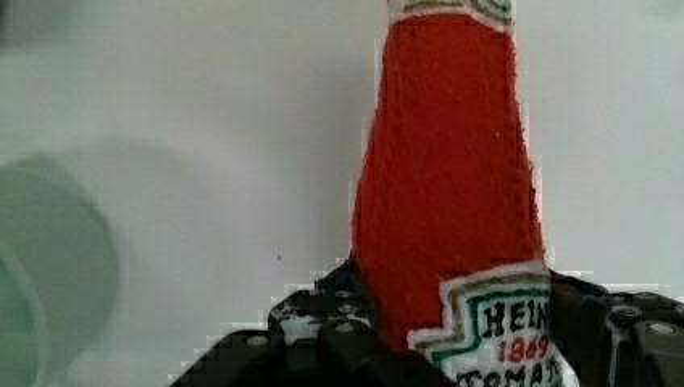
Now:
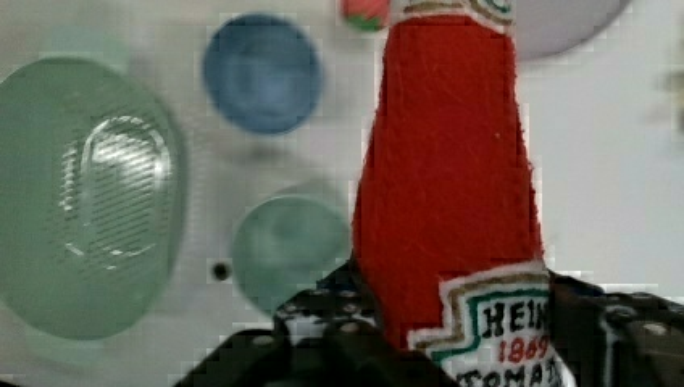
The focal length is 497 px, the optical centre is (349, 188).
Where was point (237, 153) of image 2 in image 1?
hidden
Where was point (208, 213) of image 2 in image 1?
hidden
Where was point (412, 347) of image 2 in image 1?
moved
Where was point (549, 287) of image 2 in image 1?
on the gripper
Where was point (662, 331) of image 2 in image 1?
on the gripper
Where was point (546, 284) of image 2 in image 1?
on the gripper
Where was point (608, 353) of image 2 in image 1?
on the gripper
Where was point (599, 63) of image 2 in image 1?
out of view
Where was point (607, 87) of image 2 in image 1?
out of view
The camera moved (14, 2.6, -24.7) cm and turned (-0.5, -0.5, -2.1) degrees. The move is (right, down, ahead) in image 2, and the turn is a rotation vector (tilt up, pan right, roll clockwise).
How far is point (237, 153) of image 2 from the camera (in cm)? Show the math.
In image 1: hidden, so can't triangulate
Depth ≈ 49.3 cm
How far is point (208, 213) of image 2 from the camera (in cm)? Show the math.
In image 1: hidden, so can't triangulate
Depth ≈ 48.3 cm
